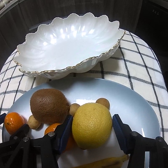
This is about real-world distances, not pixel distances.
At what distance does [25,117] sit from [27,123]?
14mm

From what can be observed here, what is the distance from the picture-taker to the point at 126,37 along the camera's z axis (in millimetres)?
269

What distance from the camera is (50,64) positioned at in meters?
0.222

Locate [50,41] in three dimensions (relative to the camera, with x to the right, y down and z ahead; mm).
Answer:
(-120, -149, 277)

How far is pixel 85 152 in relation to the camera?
0.380ft

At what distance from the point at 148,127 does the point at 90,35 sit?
290mm

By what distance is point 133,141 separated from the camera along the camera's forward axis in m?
0.057

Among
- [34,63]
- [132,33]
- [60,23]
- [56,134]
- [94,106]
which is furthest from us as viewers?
[132,33]

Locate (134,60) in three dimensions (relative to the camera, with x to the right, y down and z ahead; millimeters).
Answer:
(131, -66, 210)

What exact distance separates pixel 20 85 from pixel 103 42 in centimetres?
25.8

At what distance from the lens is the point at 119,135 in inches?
2.99

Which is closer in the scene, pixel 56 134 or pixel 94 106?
pixel 56 134

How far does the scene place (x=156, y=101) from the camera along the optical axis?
0.146 m

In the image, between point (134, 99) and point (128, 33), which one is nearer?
point (134, 99)

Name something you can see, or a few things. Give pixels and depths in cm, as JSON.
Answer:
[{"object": "yellow lemon", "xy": [91, 126], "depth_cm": 8.8}, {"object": "empty white scalloped bowl", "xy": [67, 49], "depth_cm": 24.5}, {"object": "kiwi", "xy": [49, 106], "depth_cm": 11.5}]

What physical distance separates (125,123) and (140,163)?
10.6 centimetres

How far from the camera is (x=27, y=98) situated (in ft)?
0.535

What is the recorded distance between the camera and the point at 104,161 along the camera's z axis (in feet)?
0.293
